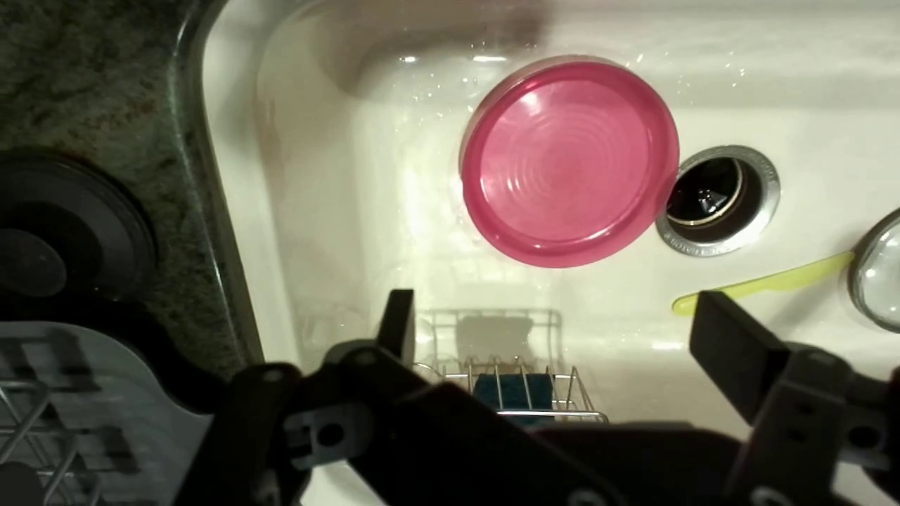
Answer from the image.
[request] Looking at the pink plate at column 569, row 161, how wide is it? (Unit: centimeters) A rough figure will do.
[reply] My estimate is 18 cm.
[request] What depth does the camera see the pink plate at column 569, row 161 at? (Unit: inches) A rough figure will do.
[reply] The camera is 18 in from the pink plate at column 569, row 161.
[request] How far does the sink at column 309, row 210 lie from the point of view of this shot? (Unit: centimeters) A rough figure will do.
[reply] Somewhere near 35 cm.
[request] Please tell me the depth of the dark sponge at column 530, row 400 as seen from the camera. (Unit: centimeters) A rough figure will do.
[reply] I'd say 43 cm.
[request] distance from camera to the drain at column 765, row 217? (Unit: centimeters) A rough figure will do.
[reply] Roughly 49 cm from the viewpoint.
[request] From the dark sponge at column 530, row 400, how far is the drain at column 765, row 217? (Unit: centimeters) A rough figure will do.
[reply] About 28 cm apart.
